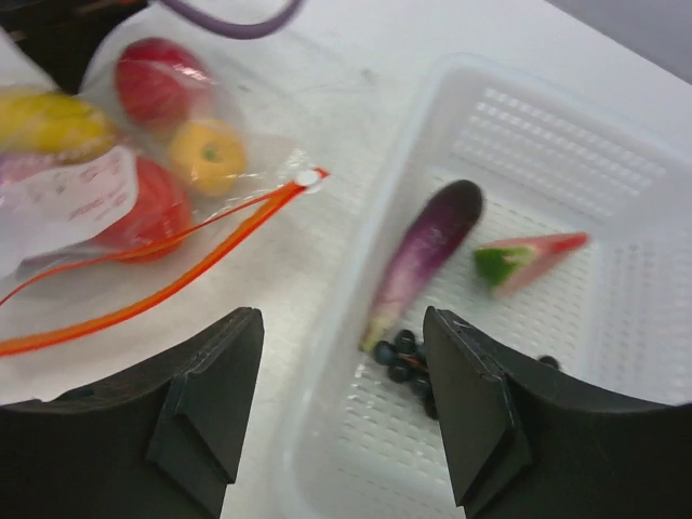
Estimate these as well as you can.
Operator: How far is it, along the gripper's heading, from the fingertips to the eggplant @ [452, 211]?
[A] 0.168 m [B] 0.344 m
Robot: [A]
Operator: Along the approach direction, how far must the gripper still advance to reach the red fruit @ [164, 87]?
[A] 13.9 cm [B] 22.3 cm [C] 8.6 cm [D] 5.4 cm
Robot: [B]
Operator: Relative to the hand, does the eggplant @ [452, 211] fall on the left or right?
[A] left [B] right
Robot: [B]
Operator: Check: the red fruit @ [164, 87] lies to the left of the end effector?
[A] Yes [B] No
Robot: [A]
